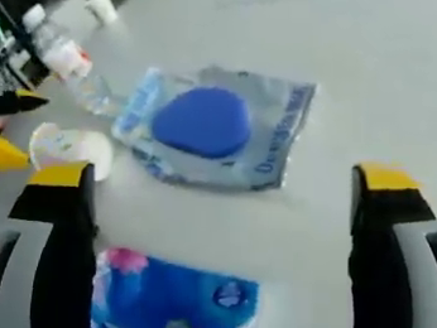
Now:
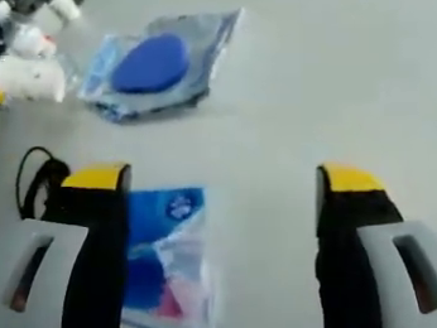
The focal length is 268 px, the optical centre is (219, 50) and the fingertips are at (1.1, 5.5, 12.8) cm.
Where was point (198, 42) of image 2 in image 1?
[262, 110]
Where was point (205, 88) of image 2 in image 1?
[275, 180]
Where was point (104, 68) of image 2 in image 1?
[144, 106]
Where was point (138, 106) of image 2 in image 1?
[186, 171]
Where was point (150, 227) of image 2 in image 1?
[190, 306]
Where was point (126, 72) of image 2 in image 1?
[173, 121]
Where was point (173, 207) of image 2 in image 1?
[222, 296]
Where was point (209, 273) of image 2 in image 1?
out of view
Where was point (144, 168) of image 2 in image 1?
[189, 243]
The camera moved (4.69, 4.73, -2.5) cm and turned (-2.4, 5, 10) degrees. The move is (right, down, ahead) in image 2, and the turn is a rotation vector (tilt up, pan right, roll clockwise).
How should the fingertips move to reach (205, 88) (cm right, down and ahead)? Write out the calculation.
Match in image 1: (275, 180)
Lens distortion: too large to triangulate
Depth ≈ 19.2 cm
Right of the camera = (x - centre x) · depth / focal length = (205 - 219) · 19.2 / 268 = -1.0 cm
Down from the camera = (y - centre y) · depth / focal length = (88 - 50) · 19.2 / 268 = 2.7 cm
From the fingertips = (right, down, depth) - fingertips = (-1.0, 2.7, 19.2) - (1.1, 5.5, 12.8) = (-2.1, -2.8, 6.4) cm
Between the fingers? no
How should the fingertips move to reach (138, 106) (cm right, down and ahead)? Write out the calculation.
Match in image 1: (186, 171)
Lens distortion: too large to triangulate
Depth ≈ 24.6 cm
Right of the camera ≈ -7.8 cm
Down from the camera ≈ 5.4 cm
From the fingertips = (right, down, depth) - fingertips = (-7.8, 5.4, 24.6) - (1.1, 5.5, 12.8) = (-8.9, -0.1, 11.8) cm
Between the fingers? no
